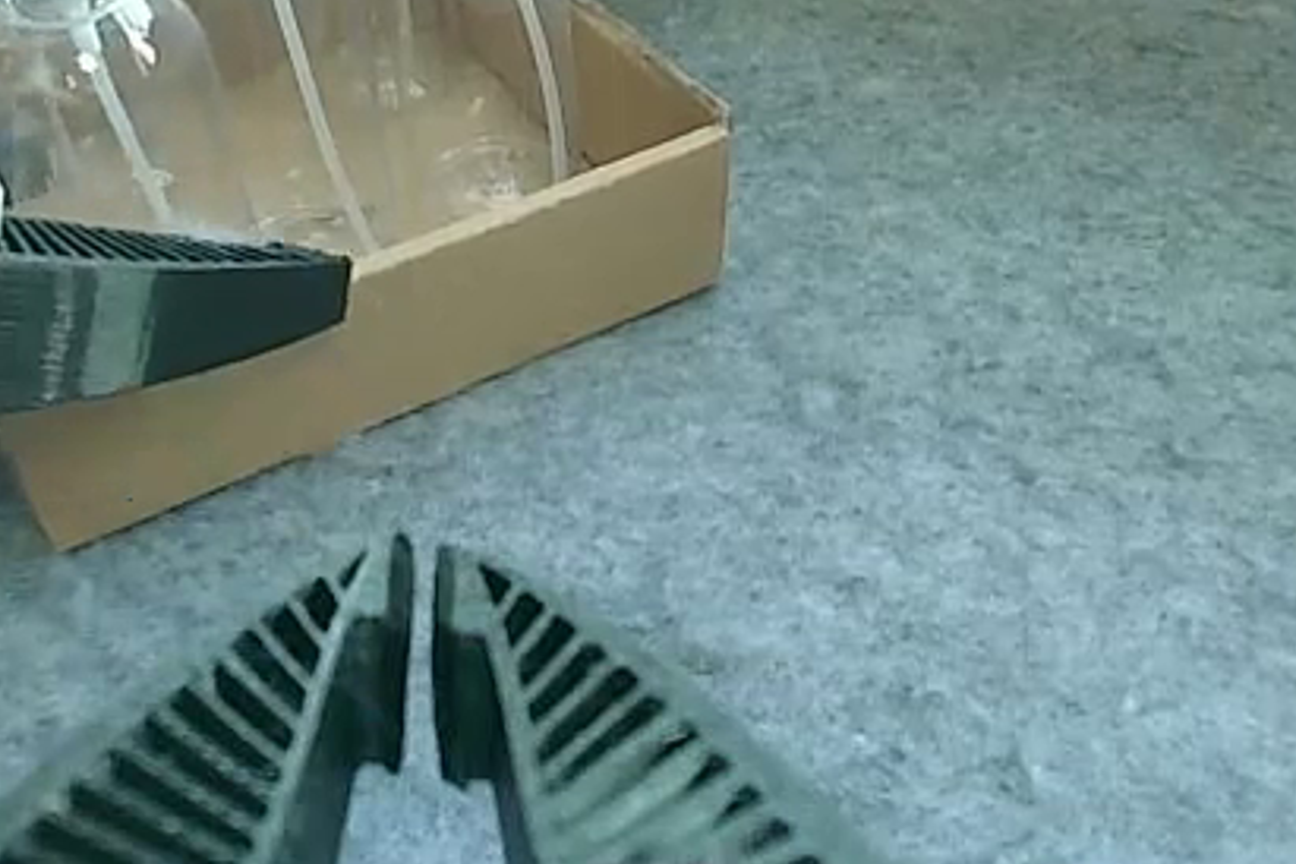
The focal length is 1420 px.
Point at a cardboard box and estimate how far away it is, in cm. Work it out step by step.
Location: (468, 301)
Edges: (104, 534), (710, 95)
Span in the image = sqrt((710 - 104)^2 + (534 - 95)^2) = 748 px
True span ≈ 14.9 cm
Depth = focal length * true span / span in the image = 1420 * 14.9 / 748 = 28.3 cm
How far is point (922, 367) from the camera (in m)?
0.290
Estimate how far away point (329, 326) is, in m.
0.256
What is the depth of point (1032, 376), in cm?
28.5
